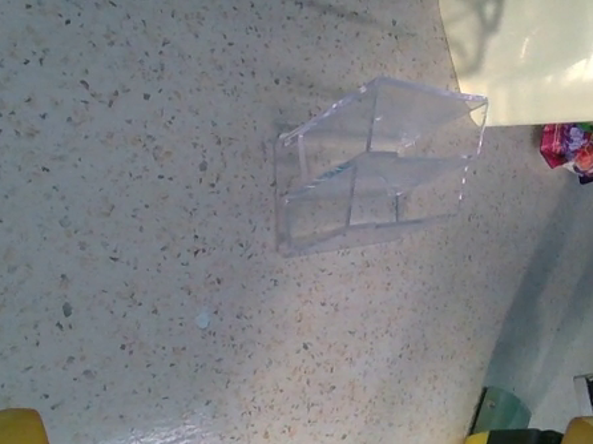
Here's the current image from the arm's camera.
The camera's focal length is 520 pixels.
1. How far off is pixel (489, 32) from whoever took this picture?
around 13.9in
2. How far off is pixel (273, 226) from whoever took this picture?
around 10.6in
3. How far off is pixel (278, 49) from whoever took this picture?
around 10.5in
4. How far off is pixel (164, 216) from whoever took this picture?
around 8.8in
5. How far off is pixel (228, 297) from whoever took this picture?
around 9.9in
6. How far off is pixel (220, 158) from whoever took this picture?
around 9.6in
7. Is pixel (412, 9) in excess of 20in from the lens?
no
